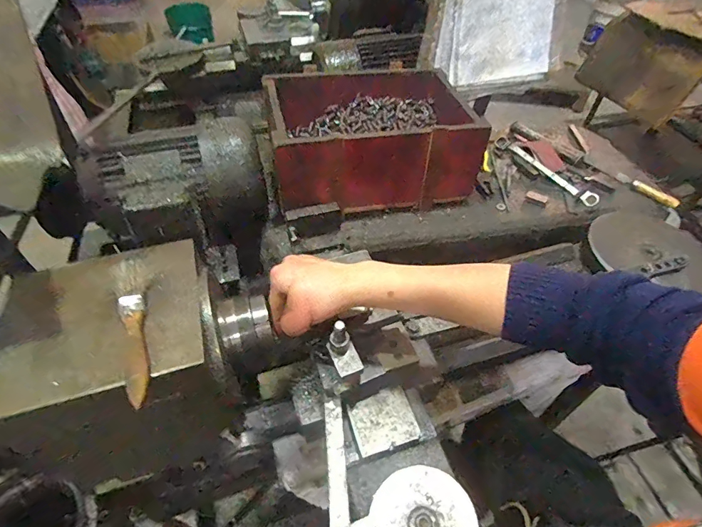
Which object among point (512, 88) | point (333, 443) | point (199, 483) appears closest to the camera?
point (333, 443)

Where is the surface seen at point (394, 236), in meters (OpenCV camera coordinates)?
(0.079, -0.049, 0.732)

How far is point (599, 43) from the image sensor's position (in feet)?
6.918

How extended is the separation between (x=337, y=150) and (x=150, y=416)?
53.4 cm

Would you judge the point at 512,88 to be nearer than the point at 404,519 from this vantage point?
No

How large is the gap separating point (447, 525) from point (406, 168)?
541 mm

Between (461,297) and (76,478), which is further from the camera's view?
(76,478)

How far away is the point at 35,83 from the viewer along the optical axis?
22.87 inches

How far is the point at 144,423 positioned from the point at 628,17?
2.507 meters

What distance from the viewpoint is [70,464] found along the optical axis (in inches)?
21.41

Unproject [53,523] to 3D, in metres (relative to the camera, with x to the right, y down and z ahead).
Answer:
(-0.373, 0.327, 0.515)

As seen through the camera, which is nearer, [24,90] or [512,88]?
[24,90]

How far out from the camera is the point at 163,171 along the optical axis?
0.651 metres

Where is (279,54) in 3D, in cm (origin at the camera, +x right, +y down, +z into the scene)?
(-19.5, -57.3, 111.6)

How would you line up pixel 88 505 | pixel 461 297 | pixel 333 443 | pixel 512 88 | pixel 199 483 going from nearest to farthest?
pixel 461 297 → pixel 333 443 → pixel 88 505 → pixel 199 483 → pixel 512 88

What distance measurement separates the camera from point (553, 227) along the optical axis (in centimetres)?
73.7

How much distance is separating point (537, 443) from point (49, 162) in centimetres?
84.2

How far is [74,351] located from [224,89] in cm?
109.6

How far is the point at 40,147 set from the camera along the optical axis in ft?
1.873

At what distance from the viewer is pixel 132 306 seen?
1.237 feet

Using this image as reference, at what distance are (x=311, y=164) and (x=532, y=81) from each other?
1.881ft

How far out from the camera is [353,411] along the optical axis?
18.27 inches

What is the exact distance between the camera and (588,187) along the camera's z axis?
81.4cm
